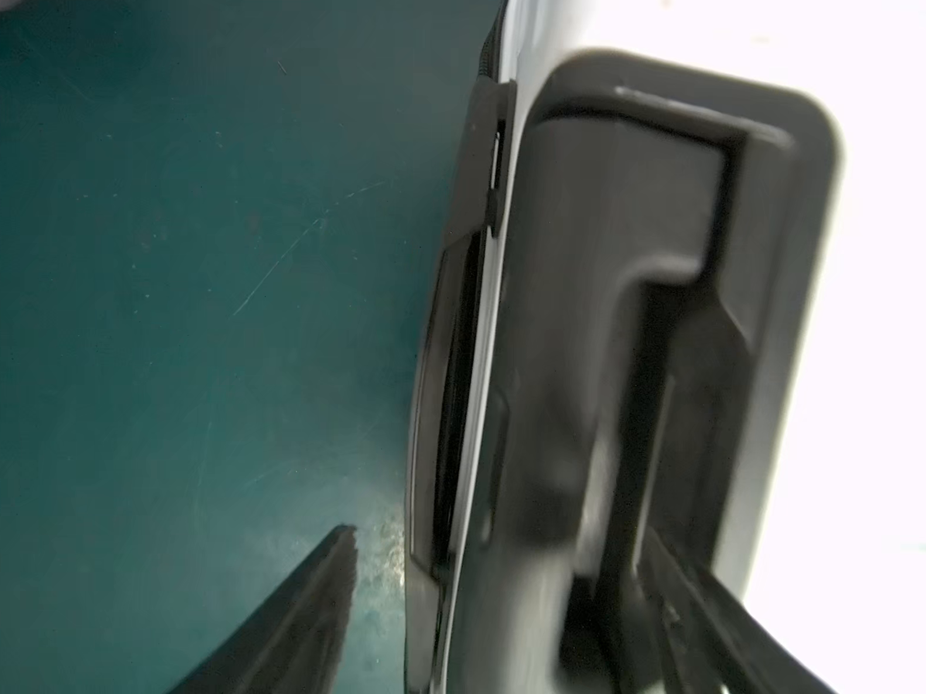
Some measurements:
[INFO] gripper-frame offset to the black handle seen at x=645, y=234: right: 3.0 cm, then up: 6.8 cm, then forward: 2.2 cm
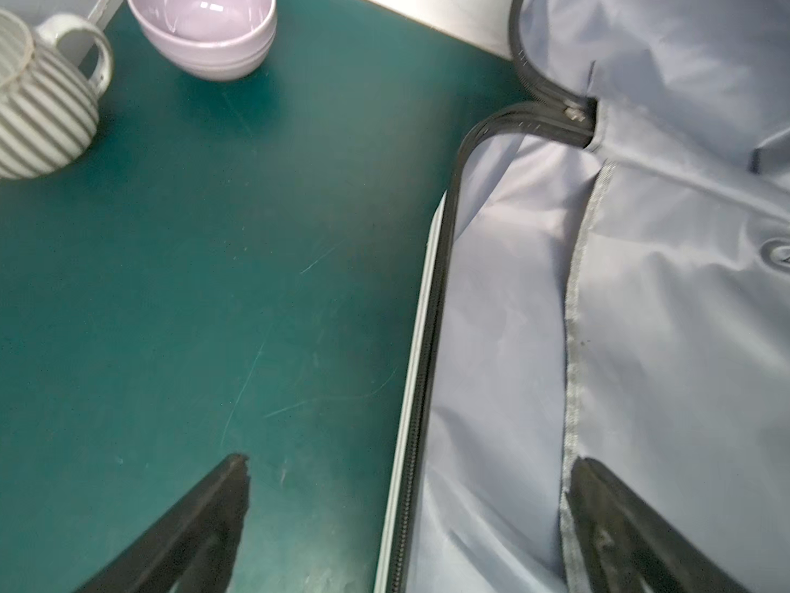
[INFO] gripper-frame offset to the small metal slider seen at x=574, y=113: right: 12.8 cm, then up: 6.9 cm, then forward: 24.6 cm
